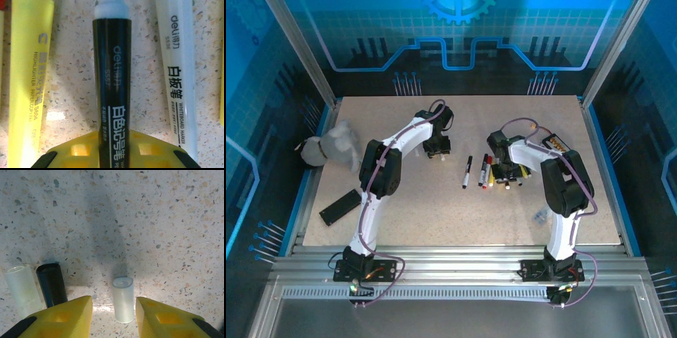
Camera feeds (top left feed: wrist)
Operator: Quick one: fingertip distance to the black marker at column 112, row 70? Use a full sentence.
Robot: From the fingertips, the distance to the black marker at column 112, row 70 comes to 6 cm.
